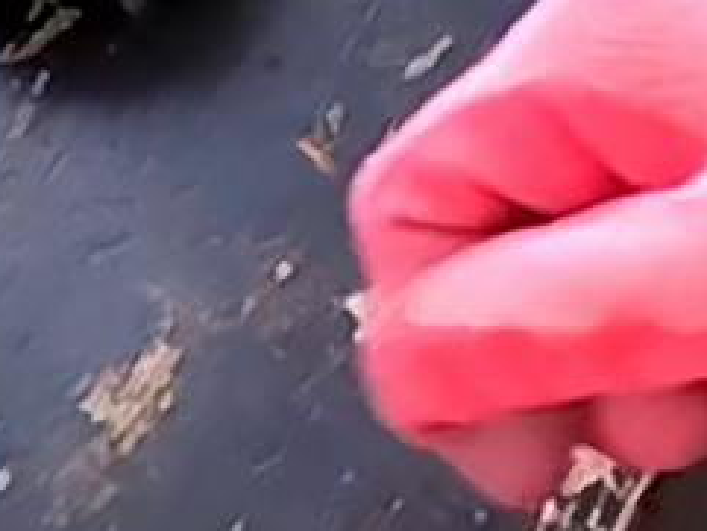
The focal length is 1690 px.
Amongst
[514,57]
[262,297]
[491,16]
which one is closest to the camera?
[514,57]

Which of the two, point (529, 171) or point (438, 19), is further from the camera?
point (438, 19)

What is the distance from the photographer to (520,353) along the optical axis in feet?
0.75

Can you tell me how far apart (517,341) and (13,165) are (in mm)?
166

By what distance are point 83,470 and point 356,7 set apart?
12.3 centimetres

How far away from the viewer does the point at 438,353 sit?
233mm

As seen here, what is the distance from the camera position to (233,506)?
322 millimetres

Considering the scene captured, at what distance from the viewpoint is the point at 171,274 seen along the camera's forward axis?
1.135 feet

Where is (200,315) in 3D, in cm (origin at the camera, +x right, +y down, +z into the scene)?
(-3.1, 1.0, 34.1)

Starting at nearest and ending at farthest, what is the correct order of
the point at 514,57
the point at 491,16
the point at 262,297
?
the point at 514,57 < the point at 262,297 < the point at 491,16

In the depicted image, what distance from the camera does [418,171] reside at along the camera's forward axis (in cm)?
24.3

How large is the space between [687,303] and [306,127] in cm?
15.5

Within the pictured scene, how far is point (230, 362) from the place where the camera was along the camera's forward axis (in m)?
0.34

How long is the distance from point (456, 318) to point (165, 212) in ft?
0.44

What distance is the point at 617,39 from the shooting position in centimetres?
23.0

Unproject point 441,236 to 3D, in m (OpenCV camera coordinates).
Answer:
(0.013, -0.004, 0.245)

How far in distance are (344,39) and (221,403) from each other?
3.60 inches

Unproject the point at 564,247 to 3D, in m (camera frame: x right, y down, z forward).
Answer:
(0.028, -0.002, 0.229)

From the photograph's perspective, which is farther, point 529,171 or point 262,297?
point 262,297

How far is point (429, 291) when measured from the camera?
23.6 cm

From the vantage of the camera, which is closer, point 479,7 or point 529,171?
point 529,171

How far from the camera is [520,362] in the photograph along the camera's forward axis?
23.0 centimetres

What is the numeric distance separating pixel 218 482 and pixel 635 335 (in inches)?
4.80
